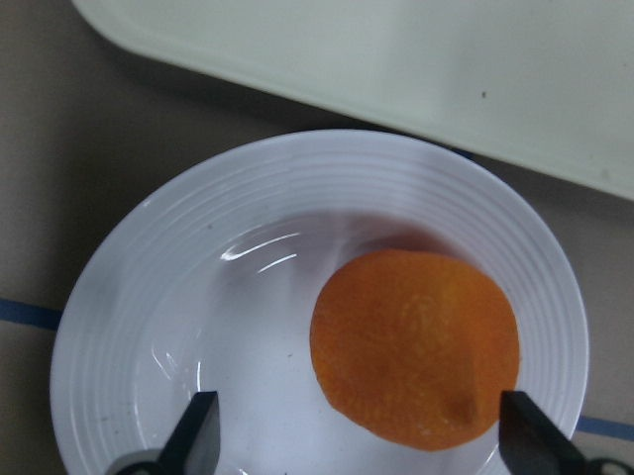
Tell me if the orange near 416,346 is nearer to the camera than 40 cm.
yes
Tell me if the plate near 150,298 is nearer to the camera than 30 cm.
yes
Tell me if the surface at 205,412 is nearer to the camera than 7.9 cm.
no
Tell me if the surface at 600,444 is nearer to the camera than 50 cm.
yes
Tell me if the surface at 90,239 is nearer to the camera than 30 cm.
yes
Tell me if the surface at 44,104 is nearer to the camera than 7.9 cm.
no
